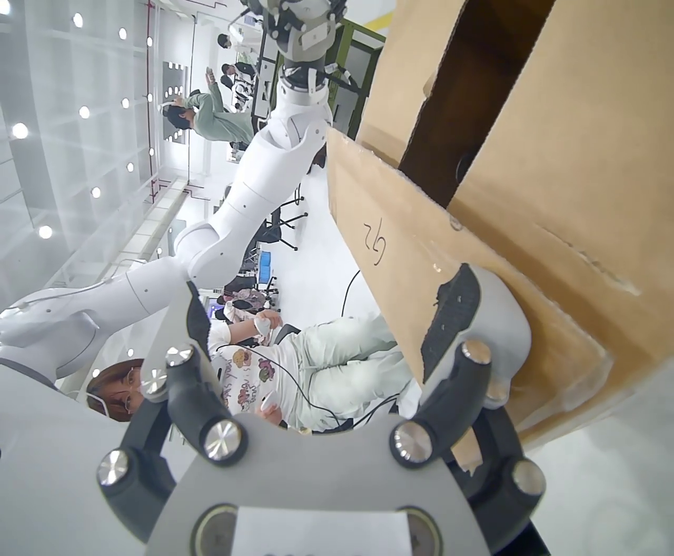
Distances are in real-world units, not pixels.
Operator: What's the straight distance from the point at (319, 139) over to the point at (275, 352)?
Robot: 84.5 centimeters
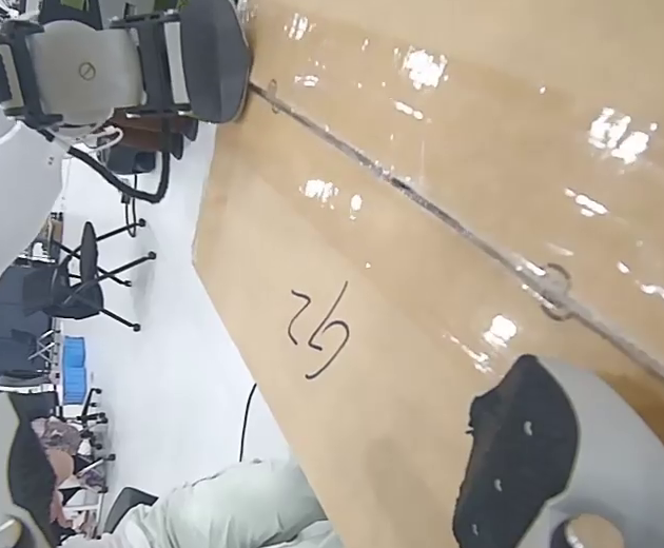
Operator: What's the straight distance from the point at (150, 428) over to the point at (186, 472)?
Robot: 67.5 centimeters
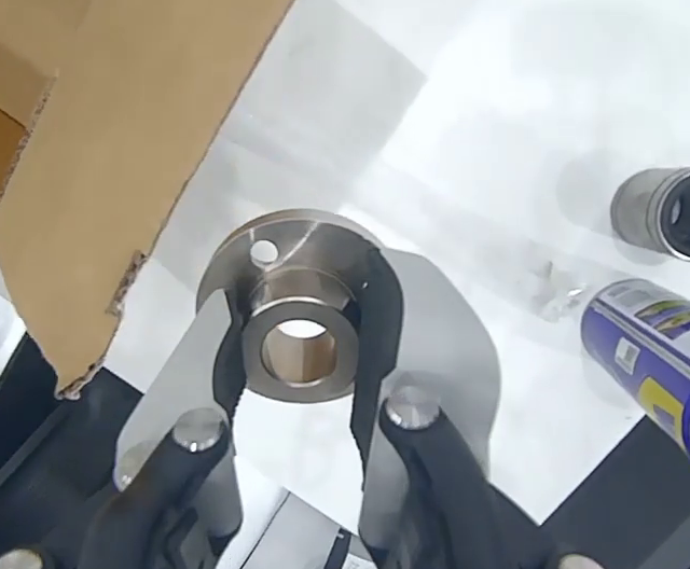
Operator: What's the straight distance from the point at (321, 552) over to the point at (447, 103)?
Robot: 111.7 centimeters
